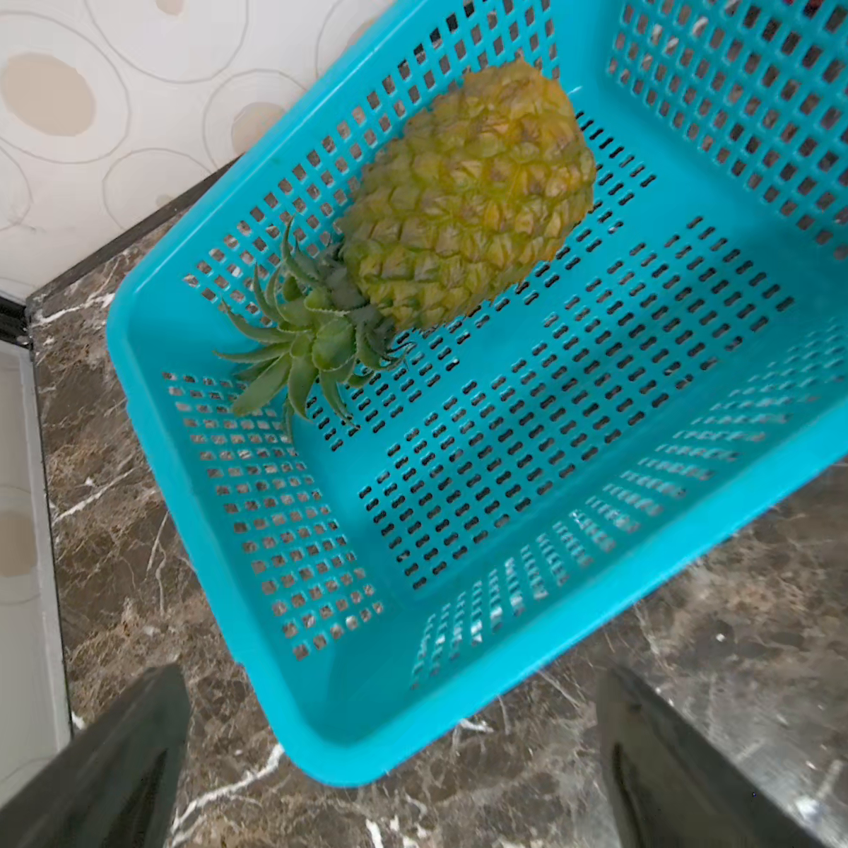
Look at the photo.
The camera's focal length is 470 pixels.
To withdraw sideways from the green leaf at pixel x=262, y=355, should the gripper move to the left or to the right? Right
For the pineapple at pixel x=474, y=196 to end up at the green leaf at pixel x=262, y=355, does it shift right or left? Left
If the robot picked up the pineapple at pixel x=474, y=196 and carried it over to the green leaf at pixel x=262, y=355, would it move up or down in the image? Down
